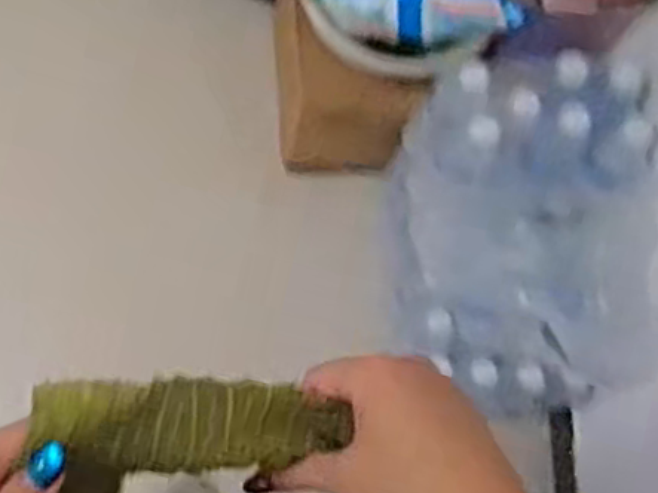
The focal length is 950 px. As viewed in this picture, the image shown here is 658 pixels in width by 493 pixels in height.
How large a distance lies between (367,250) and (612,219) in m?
0.43

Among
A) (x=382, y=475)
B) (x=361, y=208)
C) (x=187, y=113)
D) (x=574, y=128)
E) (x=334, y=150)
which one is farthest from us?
(x=187, y=113)

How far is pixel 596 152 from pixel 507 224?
0.13 metres

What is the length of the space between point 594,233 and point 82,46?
0.96 metres

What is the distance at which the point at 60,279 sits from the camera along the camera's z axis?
67.29 inches

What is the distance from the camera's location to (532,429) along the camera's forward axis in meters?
1.43

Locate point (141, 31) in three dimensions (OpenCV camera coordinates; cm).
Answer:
(-32.6, -37.5, 164.3)

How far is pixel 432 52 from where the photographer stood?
121.2cm

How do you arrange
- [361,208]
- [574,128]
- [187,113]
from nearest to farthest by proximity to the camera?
[574,128]
[361,208]
[187,113]

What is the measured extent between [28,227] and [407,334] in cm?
78.1

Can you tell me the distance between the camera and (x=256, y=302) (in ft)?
5.19

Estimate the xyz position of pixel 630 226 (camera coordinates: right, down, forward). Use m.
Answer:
(0.338, -0.022, 1.132)

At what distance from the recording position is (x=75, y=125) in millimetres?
1678

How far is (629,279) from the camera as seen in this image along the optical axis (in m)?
1.13

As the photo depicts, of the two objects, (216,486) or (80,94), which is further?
(80,94)

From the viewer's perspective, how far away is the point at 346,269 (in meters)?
1.50

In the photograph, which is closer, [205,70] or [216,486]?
[216,486]

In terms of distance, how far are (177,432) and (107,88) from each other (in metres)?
1.36

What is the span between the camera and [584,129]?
3.690 feet

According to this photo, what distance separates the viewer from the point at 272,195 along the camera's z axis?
158.1cm

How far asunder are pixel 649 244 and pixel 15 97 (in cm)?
110.1

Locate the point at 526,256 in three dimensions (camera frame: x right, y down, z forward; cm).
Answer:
(22.9, 1.2, 115.4)

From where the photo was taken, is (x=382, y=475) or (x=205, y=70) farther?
(x=205, y=70)
